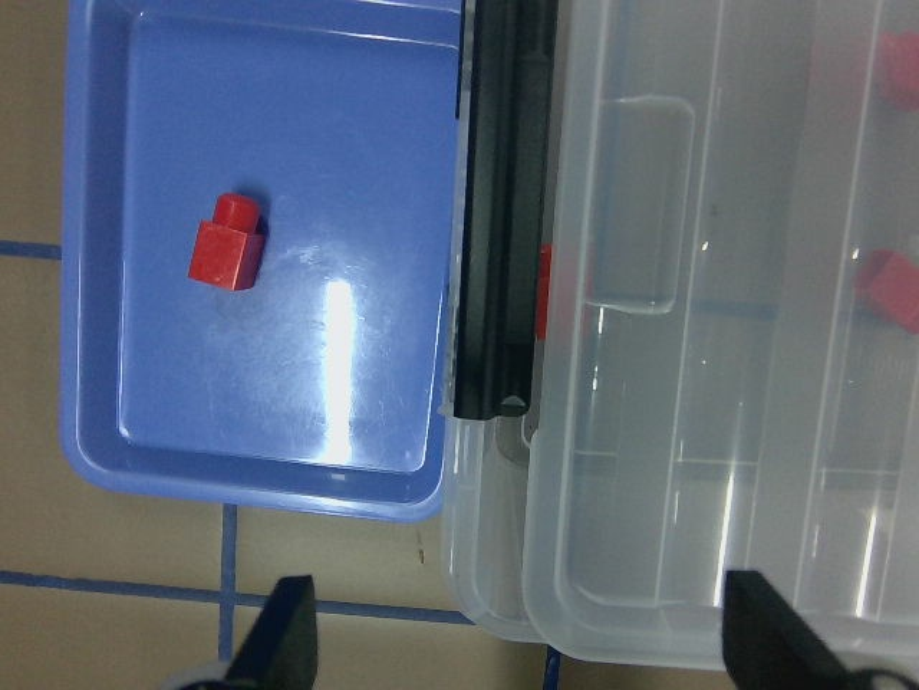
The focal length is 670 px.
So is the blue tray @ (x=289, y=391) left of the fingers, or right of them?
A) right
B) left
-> B
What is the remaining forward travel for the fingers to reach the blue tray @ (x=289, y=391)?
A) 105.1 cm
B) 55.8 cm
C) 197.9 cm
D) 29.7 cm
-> D
